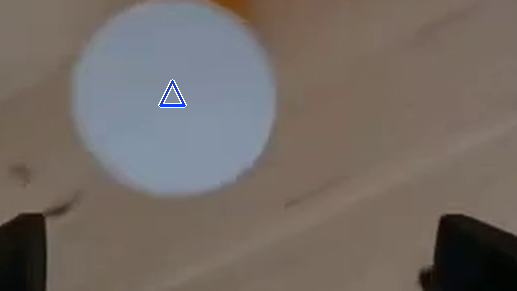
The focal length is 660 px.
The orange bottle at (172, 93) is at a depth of 14.3cm.
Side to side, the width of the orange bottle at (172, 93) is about 4.4cm.
